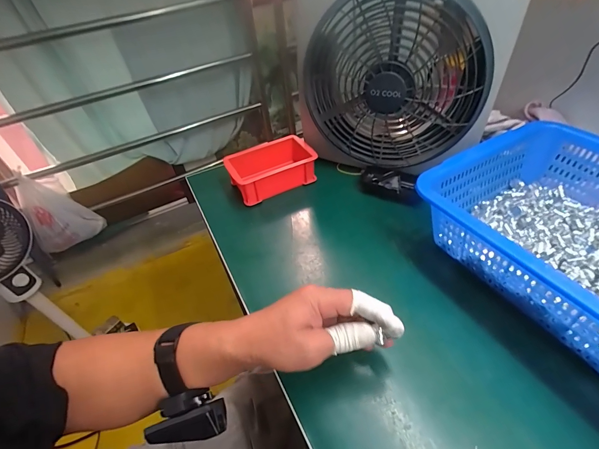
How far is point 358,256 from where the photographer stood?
1.527ft

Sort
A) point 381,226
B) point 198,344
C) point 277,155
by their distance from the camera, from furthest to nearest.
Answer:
point 277,155 > point 381,226 > point 198,344

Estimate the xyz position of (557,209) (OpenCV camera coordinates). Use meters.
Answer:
(0.339, -0.020, 0.413)

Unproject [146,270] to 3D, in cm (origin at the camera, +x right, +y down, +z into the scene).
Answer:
(-80.5, 24.1, 164.8)

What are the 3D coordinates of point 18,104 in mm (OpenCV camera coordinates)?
(-1088, -465, 1229)

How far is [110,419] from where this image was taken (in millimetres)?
305

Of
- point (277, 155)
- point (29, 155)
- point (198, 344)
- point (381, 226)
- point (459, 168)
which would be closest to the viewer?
point (198, 344)

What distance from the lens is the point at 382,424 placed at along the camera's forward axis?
295 millimetres

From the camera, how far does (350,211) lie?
52.7 cm

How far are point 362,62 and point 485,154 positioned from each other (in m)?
0.223

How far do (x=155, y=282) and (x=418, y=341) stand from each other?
1600 millimetres

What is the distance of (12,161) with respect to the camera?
4.484ft

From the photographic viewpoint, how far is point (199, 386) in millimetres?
292

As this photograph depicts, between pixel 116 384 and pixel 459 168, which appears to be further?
pixel 459 168

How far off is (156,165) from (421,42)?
132.4 centimetres

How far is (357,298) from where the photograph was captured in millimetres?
280

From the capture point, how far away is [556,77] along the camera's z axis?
0.554 metres

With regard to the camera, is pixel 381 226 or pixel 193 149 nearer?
pixel 381 226

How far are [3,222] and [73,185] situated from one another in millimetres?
542

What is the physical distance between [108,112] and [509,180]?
4.554 ft

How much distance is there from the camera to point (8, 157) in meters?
1.353

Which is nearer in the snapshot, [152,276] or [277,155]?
[277,155]

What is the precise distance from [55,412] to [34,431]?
0.082 ft
